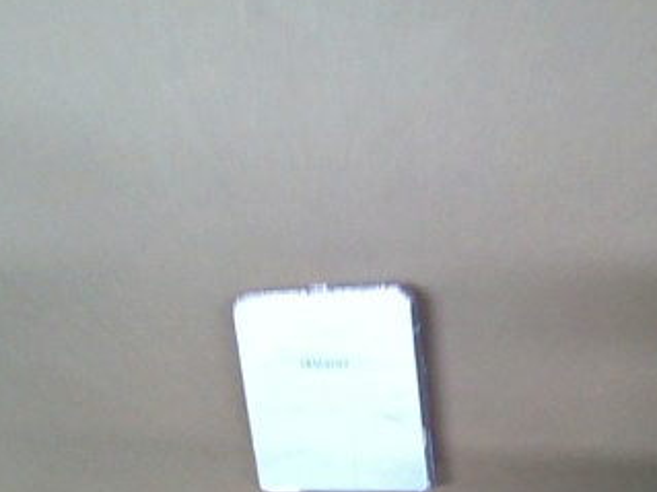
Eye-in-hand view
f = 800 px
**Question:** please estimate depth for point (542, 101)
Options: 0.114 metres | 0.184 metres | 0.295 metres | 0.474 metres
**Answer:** 0.295 metres

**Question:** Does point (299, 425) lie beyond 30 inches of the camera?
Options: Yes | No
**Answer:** No

